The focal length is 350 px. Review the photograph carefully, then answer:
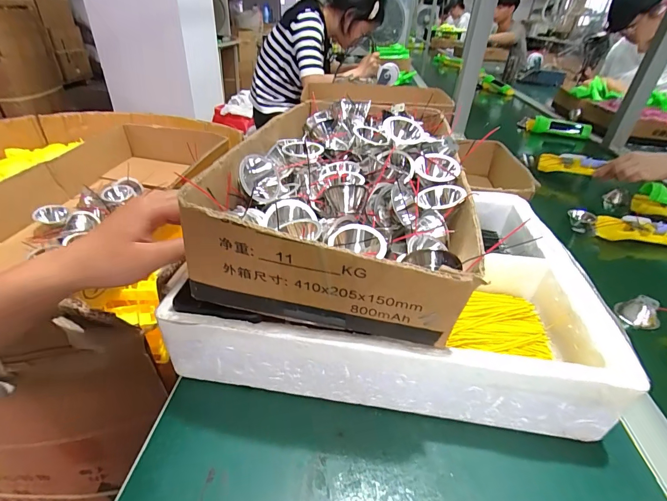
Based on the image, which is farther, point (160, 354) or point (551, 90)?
point (551, 90)

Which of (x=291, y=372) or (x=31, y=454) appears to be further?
(x=31, y=454)

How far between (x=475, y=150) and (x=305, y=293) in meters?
0.581

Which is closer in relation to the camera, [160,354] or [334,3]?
[160,354]

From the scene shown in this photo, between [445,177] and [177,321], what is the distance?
0.281 metres

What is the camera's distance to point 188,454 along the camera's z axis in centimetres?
27.7

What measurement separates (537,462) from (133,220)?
381 mm

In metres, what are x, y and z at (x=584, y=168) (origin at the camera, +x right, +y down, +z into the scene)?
(0.520, -0.169, 0.730)

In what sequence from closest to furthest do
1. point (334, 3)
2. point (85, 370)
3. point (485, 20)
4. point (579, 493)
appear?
1. point (579, 493)
2. point (85, 370)
3. point (485, 20)
4. point (334, 3)

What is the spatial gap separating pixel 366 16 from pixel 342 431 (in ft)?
4.510

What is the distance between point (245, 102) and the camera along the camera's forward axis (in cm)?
204.7

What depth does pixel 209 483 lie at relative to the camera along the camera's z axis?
261 millimetres

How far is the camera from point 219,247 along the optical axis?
0.247 m

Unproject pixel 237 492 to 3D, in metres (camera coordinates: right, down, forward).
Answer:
(-0.070, 0.176, 0.257)

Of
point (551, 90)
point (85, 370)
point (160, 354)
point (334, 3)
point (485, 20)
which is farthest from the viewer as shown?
point (551, 90)

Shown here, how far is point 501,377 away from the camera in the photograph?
0.872 ft

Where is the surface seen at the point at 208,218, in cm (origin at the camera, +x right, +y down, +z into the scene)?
(-8.3, -2.1, 23.2)

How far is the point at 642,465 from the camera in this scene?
280 mm

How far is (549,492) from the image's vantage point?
0.264m

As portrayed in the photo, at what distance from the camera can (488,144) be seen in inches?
26.98

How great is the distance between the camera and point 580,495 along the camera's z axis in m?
0.263

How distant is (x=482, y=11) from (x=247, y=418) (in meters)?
0.944

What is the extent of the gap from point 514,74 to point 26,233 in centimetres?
195.2
